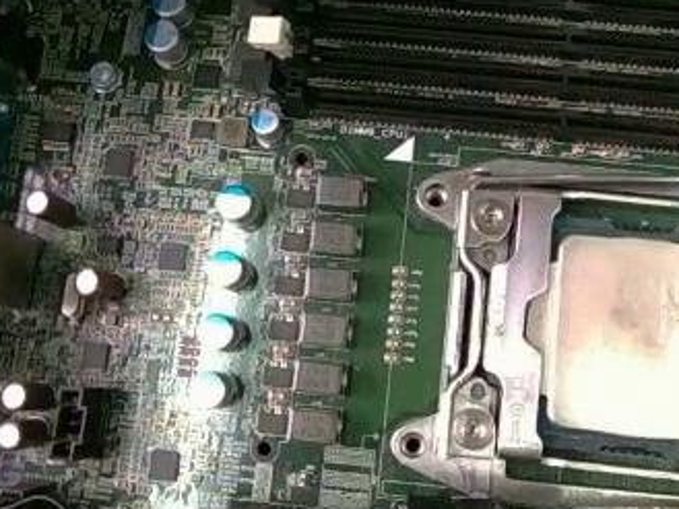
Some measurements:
From the camera, how far is the dull silver cpu @ (636, 336), in centimetres?
roughly 17.1 centimeters

I'm checking: the surface at (137, 252) further than 30 centimeters from the camera?
no

depth from camera for the surface at (331, 289)
Give it in centimetres.
roughly 18.0 centimeters

Not the pixel distance, the real one: how far is the dull silver cpu @ (636, 336) from the surface at (137, 252), in centimetres?
roughly 11.4 centimeters

what is distance between the surface at (634, 409) and the surface at (519, 468)
Give it in centimetres.
roughly 2.8 centimeters

